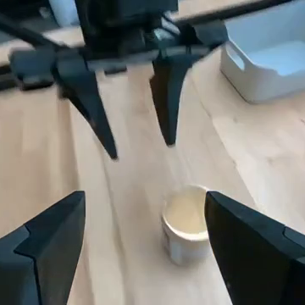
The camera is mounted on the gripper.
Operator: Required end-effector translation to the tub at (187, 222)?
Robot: Right by 0.054 metres, down by 0.096 metres, forward by 0.124 metres.
